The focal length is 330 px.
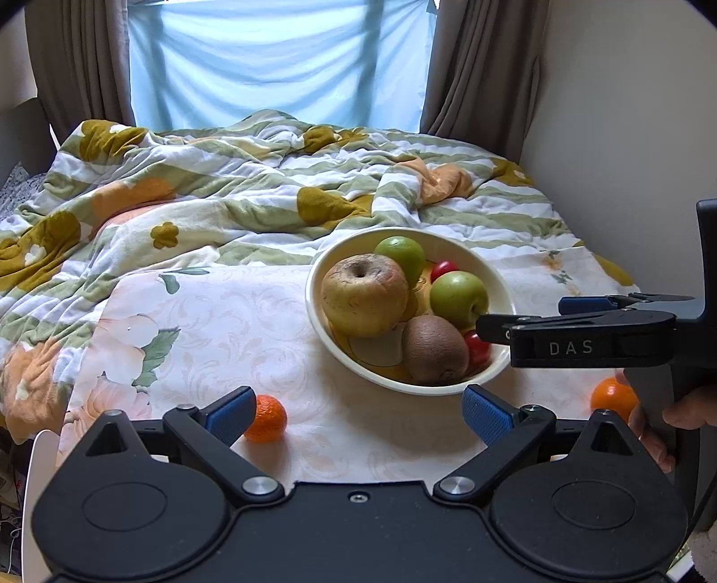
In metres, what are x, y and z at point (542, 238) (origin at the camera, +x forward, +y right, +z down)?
(0.770, 0.477, -0.195)

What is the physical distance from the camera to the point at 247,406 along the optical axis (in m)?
0.13

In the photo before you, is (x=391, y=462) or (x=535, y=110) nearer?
(x=391, y=462)

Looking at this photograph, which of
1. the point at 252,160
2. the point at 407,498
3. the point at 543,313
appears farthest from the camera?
the point at 252,160

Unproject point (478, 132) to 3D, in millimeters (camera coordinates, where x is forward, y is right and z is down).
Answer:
(1232, 513, -784)

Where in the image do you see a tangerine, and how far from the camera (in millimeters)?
(265,418), 213 millimeters

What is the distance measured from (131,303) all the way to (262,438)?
0.704 feet

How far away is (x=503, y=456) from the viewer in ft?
0.23

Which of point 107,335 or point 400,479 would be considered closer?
point 400,479

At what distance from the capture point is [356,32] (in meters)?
1.00

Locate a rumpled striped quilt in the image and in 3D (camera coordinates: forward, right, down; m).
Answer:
(269, 197), at (0.683, -0.197, -0.251)

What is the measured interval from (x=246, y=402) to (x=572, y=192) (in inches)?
47.76

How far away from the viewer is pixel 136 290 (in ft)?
1.01

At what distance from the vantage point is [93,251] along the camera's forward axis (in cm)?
59.1

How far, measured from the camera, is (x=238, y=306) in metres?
0.31

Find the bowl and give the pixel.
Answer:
(314, 287)

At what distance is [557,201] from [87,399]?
4.433 ft

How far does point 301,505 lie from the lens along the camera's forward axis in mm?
56

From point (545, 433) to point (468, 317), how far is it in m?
0.20

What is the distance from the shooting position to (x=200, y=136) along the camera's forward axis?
983 mm
